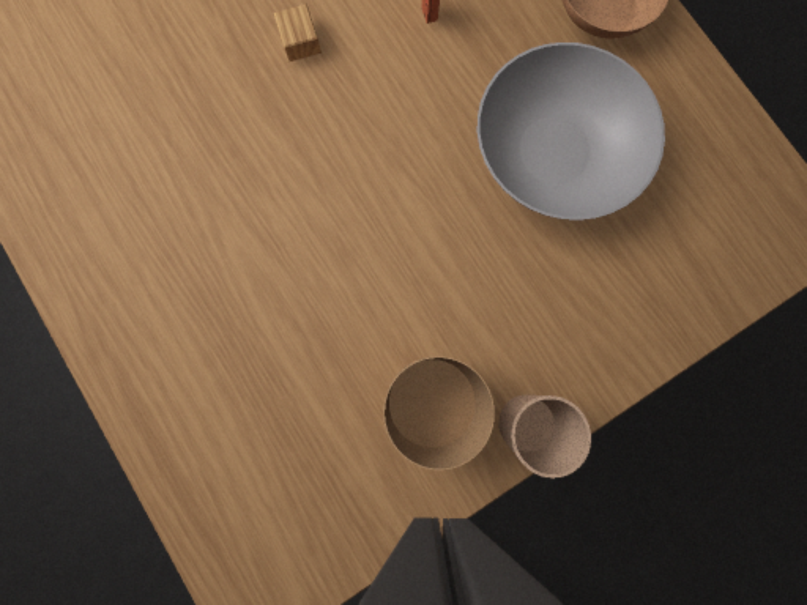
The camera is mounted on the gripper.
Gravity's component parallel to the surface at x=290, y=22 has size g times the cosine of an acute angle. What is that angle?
approx. 90°
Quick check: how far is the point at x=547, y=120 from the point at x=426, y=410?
approx. 14 in
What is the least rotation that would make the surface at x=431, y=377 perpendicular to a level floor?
approx. 90°
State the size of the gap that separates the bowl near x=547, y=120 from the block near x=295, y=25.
approx. 8 in
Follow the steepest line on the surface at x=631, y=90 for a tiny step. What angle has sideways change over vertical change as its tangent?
approx. 29°
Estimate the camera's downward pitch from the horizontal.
approx. 83°
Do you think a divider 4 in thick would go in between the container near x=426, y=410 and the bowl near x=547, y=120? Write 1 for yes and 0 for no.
1
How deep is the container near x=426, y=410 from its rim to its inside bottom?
approx. 3 in
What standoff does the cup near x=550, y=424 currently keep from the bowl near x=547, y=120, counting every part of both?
approx. 7 in
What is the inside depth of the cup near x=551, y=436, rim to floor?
approx. 3 in
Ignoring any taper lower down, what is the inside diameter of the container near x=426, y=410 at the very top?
approx. 4 in
